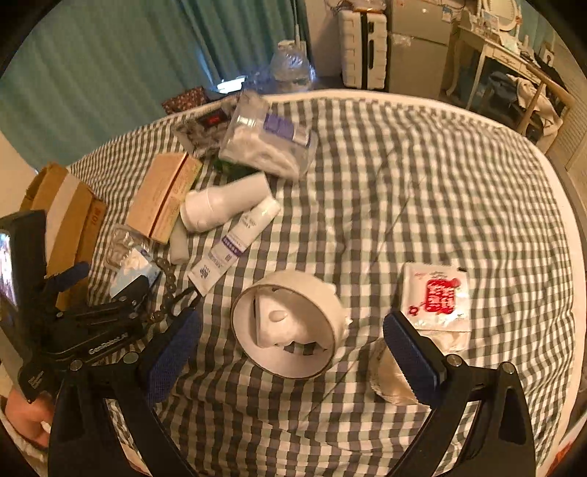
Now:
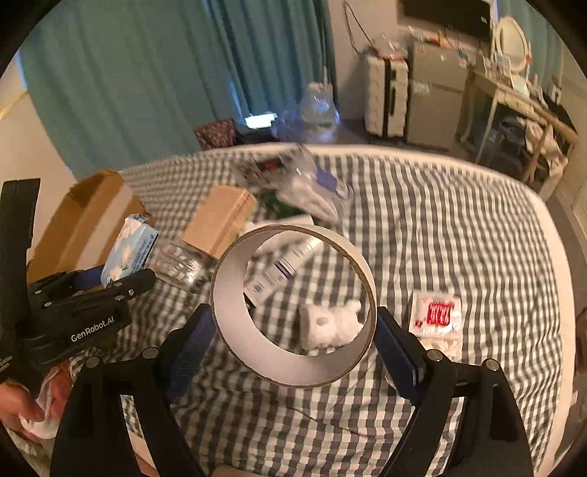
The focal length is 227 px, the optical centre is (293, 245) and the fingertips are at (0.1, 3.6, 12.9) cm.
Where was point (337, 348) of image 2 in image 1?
[305, 346]
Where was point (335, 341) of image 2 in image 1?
[298, 338]
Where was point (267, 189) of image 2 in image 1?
[214, 148]
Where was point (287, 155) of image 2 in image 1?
[232, 103]
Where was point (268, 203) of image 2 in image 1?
[217, 165]
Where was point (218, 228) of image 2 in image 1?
[157, 203]
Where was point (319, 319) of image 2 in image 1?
[273, 313]
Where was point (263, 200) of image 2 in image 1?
[212, 163]
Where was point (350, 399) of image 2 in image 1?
[327, 406]
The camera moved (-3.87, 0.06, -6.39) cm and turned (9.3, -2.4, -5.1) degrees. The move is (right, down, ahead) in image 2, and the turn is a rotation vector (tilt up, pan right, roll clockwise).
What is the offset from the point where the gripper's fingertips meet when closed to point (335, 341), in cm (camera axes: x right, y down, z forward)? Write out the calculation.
In image 1: (298, 338)
Lens distortion: small
Corrected for the turn = (298, 338) rotated by (-9.3, 2.4, 5.1) degrees = (298, 385)
Disparity in y = 385 - 341 = 44 px
Pixels from centre = 385 - 245 = 140 px
Depth = (focal length · move down - pixels from centre · move ahead) / disparity = (227 · 0.06 - 140 · (-6.39)) / 44 = (13.62 - (-894.6)) / 44 = 908.22 / 44 = 20.6 cm
Right of the camera ≈ 4.1 cm
Down from the camera ≈ 9.4 cm
From the fingertips = (right, down, depth) - fingertips = (4.1, 9.4, 20.6) - (0.1, 3.6, 12.9) = (4.0, 5.8, 7.7) cm
Between the fingers? no
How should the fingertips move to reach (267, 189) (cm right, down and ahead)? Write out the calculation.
In image 1: (214, 148)
Lens distortion: too large to triangulate
Estimated depth ≈ 34.1 cm
Right of the camera ≈ -4.0 cm
Down from the camera ≈ -8.8 cm
From the fingertips = (right, down, depth) - fingertips = (-4.0, -8.8, 34.1) - (0.1, 3.6, 12.9) = (-4.1, -12.4, 21.2) cm
Between the fingers? no
